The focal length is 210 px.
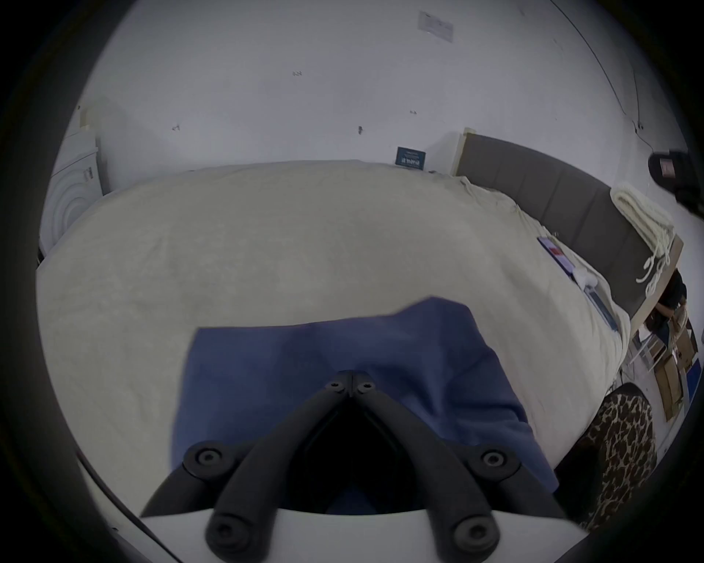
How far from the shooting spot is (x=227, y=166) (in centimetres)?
78.7

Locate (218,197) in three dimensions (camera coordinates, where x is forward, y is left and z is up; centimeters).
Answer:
(39.0, 30.9, 19.5)

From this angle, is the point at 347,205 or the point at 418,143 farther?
the point at 418,143

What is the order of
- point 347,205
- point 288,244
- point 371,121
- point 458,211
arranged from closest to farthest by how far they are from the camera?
point 288,244
point 347,205
point 458,211
point 371,121

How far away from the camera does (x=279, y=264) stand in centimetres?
24.0

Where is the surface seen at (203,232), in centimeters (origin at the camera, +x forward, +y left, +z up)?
(27.4, 24.0, 8.0)

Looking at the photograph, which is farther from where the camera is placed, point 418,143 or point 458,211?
point 418,143

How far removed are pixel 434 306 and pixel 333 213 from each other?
25.1cm

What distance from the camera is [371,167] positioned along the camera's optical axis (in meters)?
0.82

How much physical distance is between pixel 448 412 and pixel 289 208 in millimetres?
386

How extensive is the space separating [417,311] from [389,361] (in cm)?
6.6

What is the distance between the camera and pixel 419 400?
134 millimetres

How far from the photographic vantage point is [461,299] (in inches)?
9.38

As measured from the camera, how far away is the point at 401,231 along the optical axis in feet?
1.14

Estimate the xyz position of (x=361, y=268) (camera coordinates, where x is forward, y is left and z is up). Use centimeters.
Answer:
(25.6, -1.1, 1.7)

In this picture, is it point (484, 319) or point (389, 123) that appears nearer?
point (484, 319)

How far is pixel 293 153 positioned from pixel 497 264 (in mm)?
999

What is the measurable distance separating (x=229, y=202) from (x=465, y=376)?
0.49 m

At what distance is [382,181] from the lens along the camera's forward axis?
2.007ft

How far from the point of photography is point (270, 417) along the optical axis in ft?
0.37

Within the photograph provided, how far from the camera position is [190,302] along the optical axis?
0.18 m

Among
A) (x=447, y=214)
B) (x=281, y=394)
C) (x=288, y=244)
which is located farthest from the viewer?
(x=447, y=214)

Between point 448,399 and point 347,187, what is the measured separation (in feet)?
1.66
